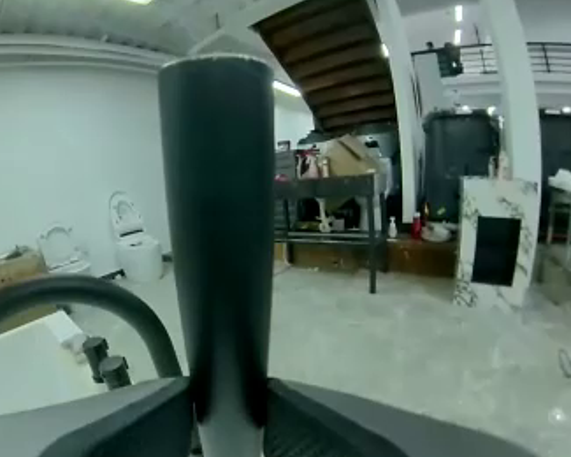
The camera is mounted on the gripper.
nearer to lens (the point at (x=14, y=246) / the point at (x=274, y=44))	The point at (x=14, y=246).
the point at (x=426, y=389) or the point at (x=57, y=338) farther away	The point at (x=426, y=389).
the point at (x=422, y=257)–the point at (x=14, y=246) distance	3.53 m.
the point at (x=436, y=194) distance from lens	2.17 m.
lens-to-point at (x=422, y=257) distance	2.07 m.
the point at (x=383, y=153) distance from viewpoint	2.93 m.
